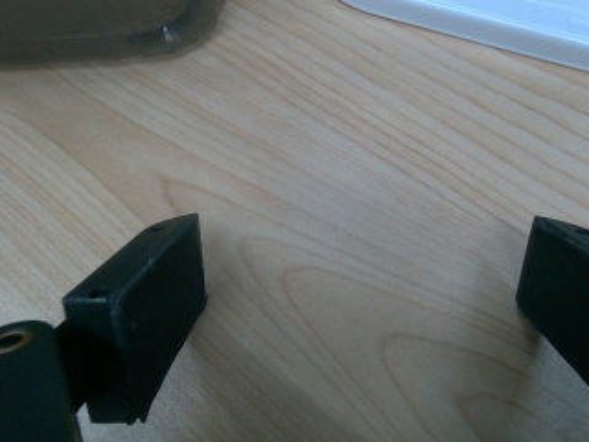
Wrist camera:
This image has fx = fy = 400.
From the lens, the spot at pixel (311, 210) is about 11.3 cm away.
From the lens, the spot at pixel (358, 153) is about 12.1 cm away.
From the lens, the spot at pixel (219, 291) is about 10.3 cm away.
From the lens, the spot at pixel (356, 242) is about 10.7 cm away.
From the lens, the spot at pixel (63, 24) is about 14.6 cm away.
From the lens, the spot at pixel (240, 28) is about 15.1 cm away.
